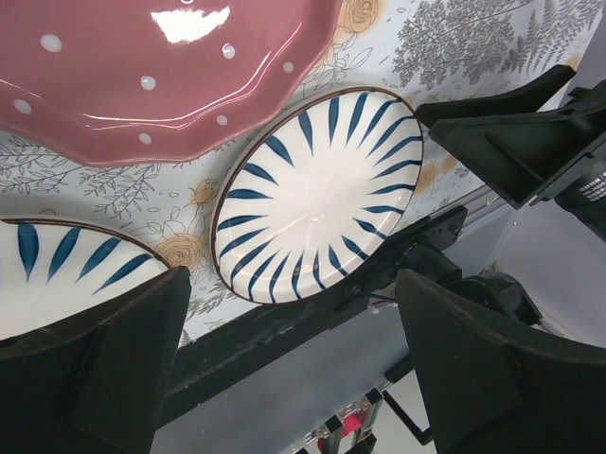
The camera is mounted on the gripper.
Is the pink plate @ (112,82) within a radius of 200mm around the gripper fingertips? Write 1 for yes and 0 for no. 1
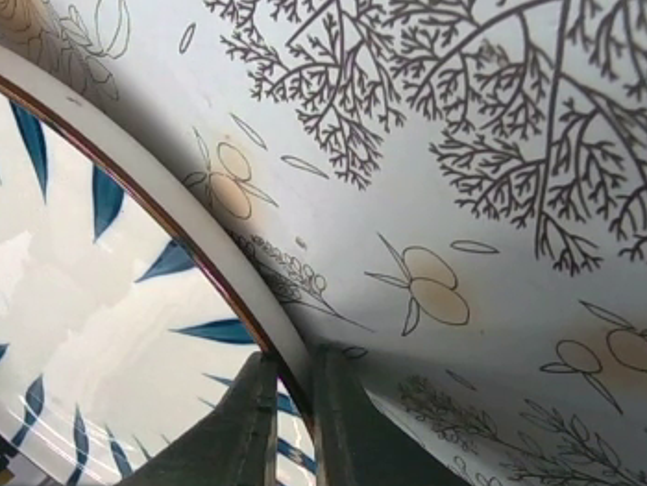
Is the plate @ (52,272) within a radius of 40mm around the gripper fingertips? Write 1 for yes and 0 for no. 0
